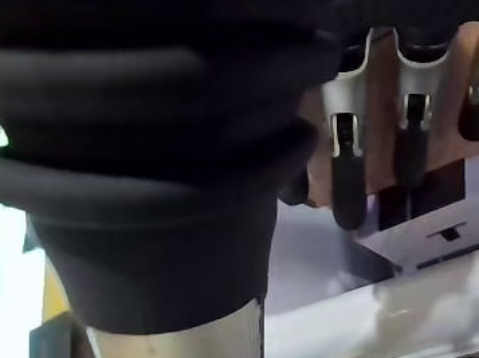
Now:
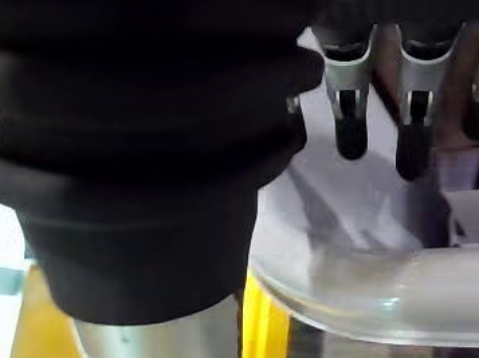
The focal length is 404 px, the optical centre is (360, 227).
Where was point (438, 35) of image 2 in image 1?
on the gripper
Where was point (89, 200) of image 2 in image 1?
on the gripper
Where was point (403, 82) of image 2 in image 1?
on the gripper
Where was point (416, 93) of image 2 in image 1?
on the gripper
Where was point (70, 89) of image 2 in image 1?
on the gripper
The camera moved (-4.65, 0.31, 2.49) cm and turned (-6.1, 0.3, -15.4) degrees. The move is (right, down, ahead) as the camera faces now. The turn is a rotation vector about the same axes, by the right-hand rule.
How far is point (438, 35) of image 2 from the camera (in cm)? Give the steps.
Match in image 1: it moves with the camera, so can't triangulate
Depth by eye ≈ 11.8 cm
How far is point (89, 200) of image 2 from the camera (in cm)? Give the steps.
Match in image 1: it moves with the camera, so can't triangulate
Depth by eye ≈ 5.2 cm
